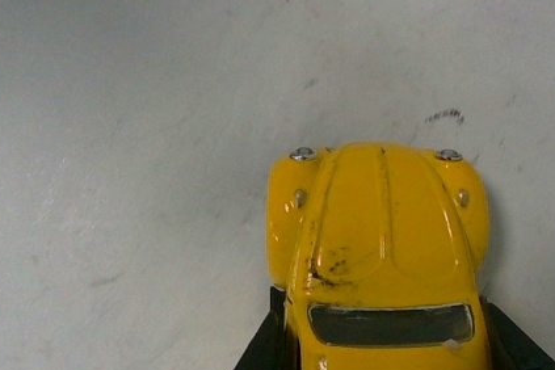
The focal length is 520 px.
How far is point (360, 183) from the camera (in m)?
0.096
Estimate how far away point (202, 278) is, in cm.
11.4
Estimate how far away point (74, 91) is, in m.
0.118
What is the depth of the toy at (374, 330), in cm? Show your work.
True size ≈ 3.3 cm
Edge pixels: (289, 334), (484, 326)
Apparent size = sqrt((484 - 289)^2 + (334 - 326)^2) = 195 px
Depth = focal length * true size / apparent size = 520 * 3.3 / 195 = 8.8 cm
